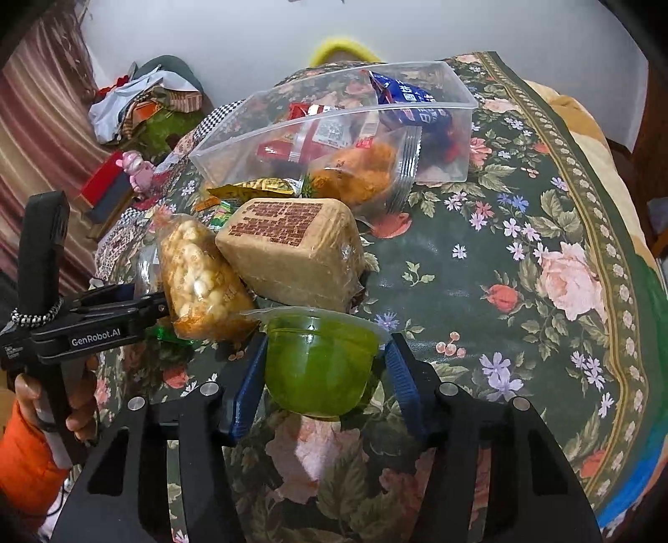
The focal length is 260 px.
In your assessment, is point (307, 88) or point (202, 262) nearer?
point (202, 262)

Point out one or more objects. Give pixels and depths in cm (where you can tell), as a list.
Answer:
- clear plastic bin (455,138)
- wrapped brown block (292,251): 11.0 cm
- green jelly cup (320,359): 9.0 cm
- floral tablecloth (522,209): 14.1 cm

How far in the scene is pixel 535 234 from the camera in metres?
0.13

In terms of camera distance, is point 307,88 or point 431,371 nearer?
point 431,371

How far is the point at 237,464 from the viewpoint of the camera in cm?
9.6

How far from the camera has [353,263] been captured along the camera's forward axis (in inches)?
5.23

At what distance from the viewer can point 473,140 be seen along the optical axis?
205 millimetres

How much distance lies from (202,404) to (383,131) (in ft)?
0.61

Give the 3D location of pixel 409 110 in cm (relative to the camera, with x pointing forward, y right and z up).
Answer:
(13.9, 5.5, 11.1)

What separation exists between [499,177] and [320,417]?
0.707ft

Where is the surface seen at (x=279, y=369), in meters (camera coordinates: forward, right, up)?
(0.094, -0.018, -0.035)

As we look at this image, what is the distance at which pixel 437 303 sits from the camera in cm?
13.0

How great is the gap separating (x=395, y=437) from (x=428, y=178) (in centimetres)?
18.4

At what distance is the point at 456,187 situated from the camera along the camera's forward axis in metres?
0.17

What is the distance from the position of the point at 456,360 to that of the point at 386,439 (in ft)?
0.16

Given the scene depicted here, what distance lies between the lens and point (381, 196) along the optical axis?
0.497 feet

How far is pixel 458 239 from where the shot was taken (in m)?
0.15

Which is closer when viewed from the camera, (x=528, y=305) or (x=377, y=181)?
(x=528, y=305)
